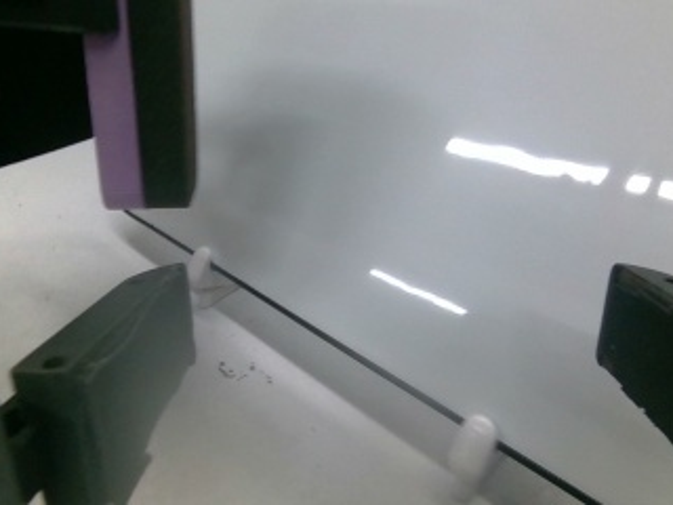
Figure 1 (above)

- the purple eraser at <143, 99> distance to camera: 6 in
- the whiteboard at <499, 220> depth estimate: 7 in
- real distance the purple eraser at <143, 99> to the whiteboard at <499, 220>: 5 in
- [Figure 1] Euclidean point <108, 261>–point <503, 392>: 10 in
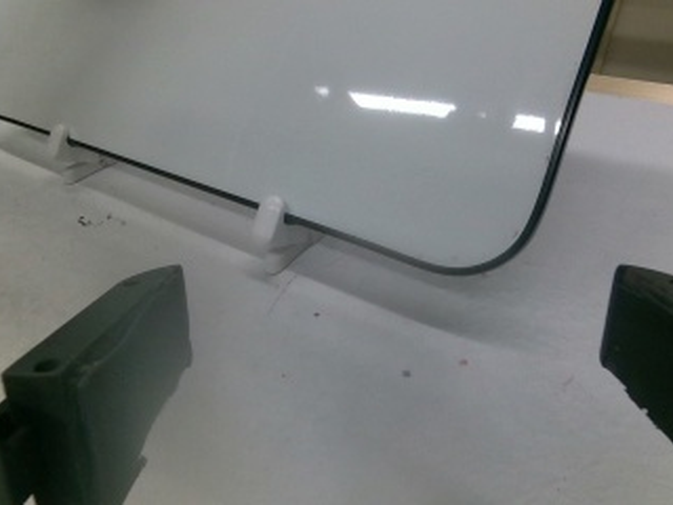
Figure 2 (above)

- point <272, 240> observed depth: 8 in
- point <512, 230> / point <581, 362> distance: 2 in
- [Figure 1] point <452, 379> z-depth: 7 in
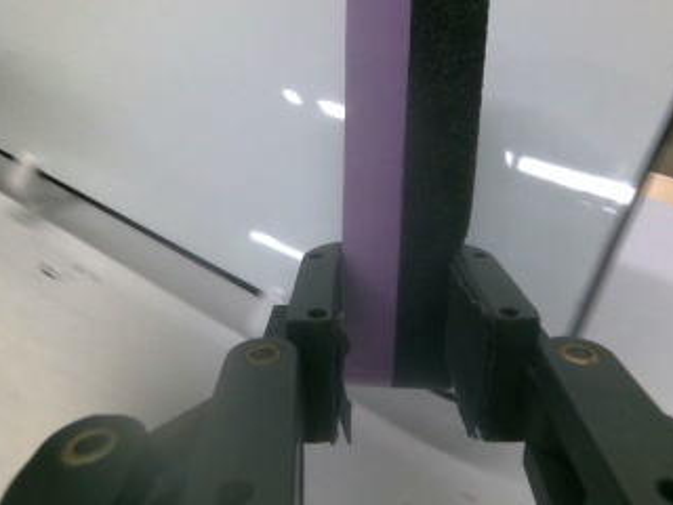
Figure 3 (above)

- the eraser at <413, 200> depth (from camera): 4 in
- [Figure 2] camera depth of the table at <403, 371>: 7 in
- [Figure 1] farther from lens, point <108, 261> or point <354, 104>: Point <108, 261>
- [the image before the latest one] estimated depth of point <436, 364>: 7 in
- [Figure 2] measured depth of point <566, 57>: 6 in
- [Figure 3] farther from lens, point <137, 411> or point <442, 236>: Point <137, 411>
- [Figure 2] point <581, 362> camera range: 7 in
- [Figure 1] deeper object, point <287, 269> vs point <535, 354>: Point <287, 269>
